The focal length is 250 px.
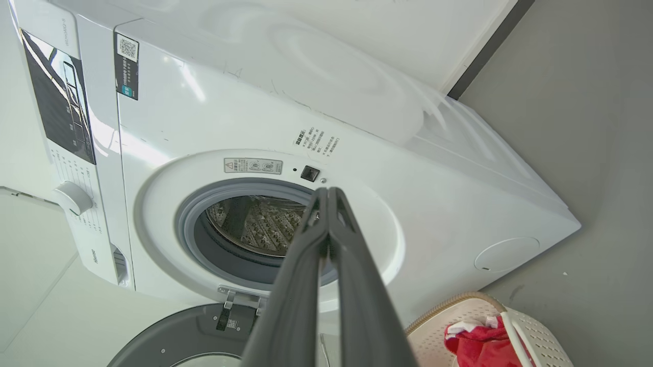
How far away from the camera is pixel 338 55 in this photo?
0.536 metres

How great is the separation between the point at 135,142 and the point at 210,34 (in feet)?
0.544

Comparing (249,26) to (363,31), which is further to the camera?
(363,31)

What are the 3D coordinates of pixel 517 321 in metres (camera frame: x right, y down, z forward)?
(0.281, 0.207, 0.349)

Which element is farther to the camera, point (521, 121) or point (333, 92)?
point (521, 121)

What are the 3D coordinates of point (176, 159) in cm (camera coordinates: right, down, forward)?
(-19.4, -2.6, 32.7)

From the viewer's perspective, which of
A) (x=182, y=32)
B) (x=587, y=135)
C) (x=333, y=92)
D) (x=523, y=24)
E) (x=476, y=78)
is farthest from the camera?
(x=476, y=78)

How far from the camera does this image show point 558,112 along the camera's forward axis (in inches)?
20.72

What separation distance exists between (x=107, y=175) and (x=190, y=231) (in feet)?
0.511

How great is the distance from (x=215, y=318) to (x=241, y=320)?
0.058 metres

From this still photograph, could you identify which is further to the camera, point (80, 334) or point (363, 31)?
point (80, 334)

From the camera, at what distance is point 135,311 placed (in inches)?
38.75

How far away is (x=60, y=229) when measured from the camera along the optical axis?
108.0 centimetres

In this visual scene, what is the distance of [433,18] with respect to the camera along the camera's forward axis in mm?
719

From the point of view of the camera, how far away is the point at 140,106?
28.1cm

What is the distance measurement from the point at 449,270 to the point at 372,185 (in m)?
0.280

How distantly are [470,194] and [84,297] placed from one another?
1.532 metres

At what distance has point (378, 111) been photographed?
1.192 ft

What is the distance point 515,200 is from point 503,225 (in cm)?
5.3

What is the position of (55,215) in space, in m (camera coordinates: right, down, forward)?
(-1.193, 0.160, 1.060)

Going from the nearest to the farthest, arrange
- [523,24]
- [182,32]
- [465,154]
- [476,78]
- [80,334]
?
[182,32], [465,154], [523,24], [476,78], [80,334]

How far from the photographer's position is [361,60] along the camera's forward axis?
0.613 metres

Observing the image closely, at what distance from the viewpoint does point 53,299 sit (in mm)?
1019
